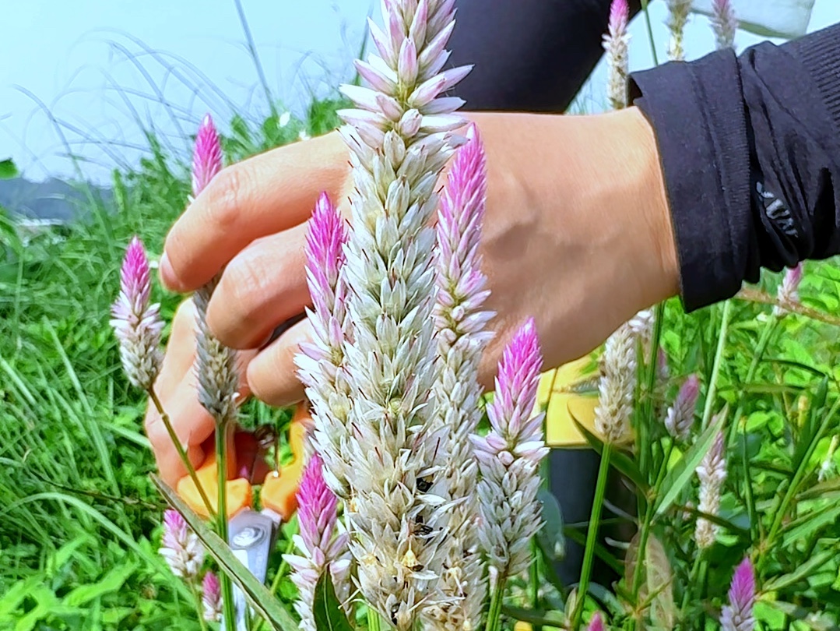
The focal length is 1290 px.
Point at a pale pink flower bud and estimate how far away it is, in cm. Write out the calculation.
Location: (208, 343)
Endpoints: (205, 117), (220, 424)
Span in pixels = sqrt((220 - 205)^2 + (424 - 117)^2) = 307 px
Physical span: about 8.8 cm
Depth = focal length * physical span / span in pixels = 1290 * 8.8 / 307 = 37.0 cm
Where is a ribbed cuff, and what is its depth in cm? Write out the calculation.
Location: (702, 169)
Endpoints: (690, 63), (718, 300)
Span in pixels = sqrt((718 - 690)^2 + (300 - 63)^2) = 239 px
Physical span: about 7.6 cm
Depth = focal length * physical span / span in pixels = 1290 * 7.6 / 239 = 41.0 cm
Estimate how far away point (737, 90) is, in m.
0.415
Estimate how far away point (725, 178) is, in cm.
40.9
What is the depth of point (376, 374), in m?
0.239
